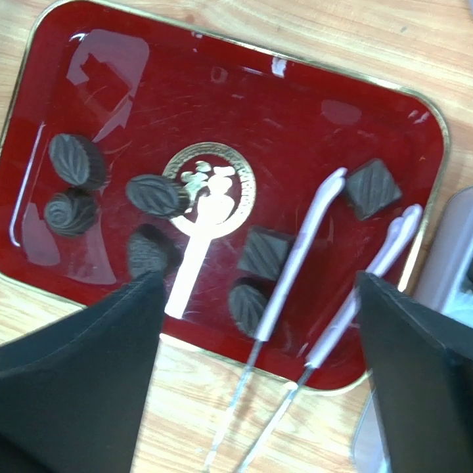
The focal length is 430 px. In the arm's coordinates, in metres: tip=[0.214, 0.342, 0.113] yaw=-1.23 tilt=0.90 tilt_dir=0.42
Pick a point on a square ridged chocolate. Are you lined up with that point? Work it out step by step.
Square ridged chocolate: pixel (266, 250)
Going straight down, the gripper lands at: (278, 269)
Error right in the picture: about -0.006 m
Error up in the picture: about 0.011 m
Picture right, in the arm's axes = (cos(yaw), sin(yaw)) = (cos(-1.23), sin(-1.23)) = (0.334, -0.942)
Picture up, in the arm's axes = (-sin(yaw), cos(yaw)) = (0.942, 0.334)
Move = error right * picture right + error up * picture up = -0.006 * (0.334, -0.942) + 0.011 * (0.942, 0.334) = (0.008, 0.009) m
Target = tip + move = (0.214, 0.342) + (0.008, 0.009) = (0.222, 0.351) m
Length of the move = sqrt(0.008^2 + 0.009^2) = 0.012 m
Lined up (within 0.02 m)? 0.012 < 0.02, so yes
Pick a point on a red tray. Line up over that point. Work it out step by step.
Red tray: pixel (138, 83)
Going straight down, the gripper lands at: (278, 269)
Error right in the picture: about -0.082 m
Error up in the picture: about 0.109 m
Picture right, in the arm's axes = (cos(yaw), sin(yaw)) = (cos(-1.23), sin(-1.23)) = (0.334, -0.942)
Picture up, in the arm's axes = (-sin(yaw), cos(yaw)) = (0.942, 0.334)
Move = error right * picture right + error up * picture up = -0.082 * (0.334, -0.942) + 0.109 * (0.942, 0.334) = (0.075, 0.114) m
Target = tip + move = (0.214, 0.342) + (0.075, 0.114) = (0.289, 0.456) m
Length of the move = sqrt(0.075^2 + 0.114^2) = 0.136 m
Lined up before moving (within 0.02 m)? 0.136 >= 0.02, so no
